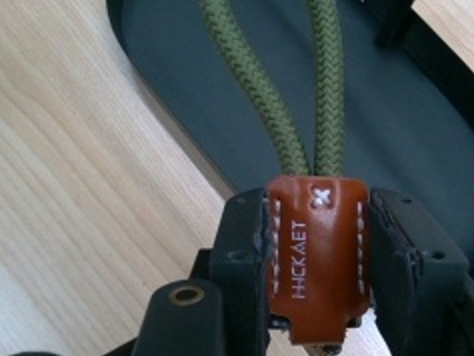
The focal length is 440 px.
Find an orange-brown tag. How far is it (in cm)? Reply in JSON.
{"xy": [319, 285], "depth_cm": 9.7}
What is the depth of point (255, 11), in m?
0.289
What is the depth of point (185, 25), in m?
0.284
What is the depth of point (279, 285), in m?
0.097
